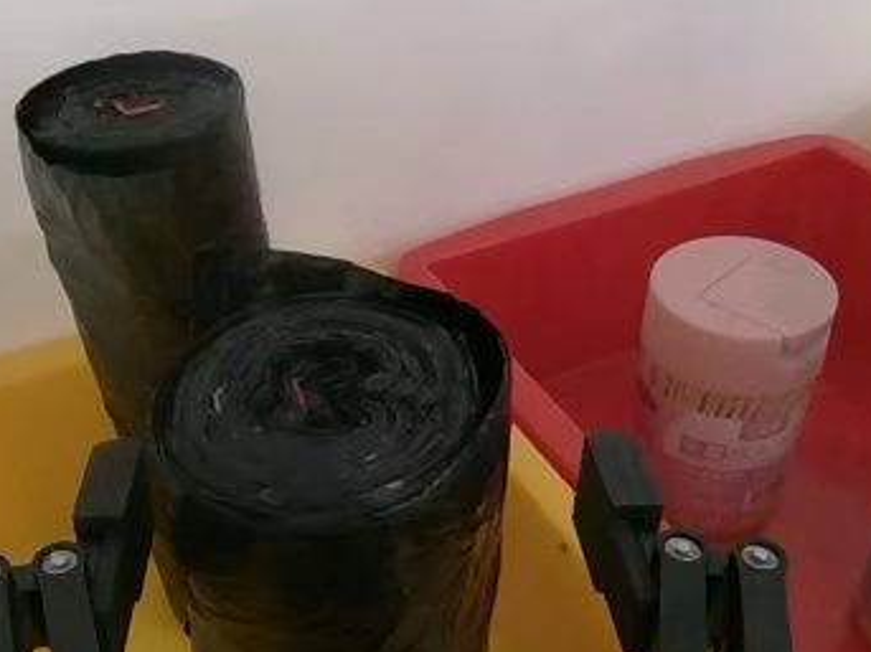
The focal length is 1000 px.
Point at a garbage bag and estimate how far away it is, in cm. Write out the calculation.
Position in the image: (328, 430)
Edge pixels: (156, 476), (504, 476)
Size in the image = 504 - 156 = 348 px
True size ~ 5.0 cm
Depth = focal length * true size / size in the image = 1000 * 5.0 / 348 = 14.4 cm
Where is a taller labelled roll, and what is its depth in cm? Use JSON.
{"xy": [138, 145], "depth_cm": 19.1}
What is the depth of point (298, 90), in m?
0.280
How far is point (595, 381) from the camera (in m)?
0.375
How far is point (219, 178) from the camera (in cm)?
19.7
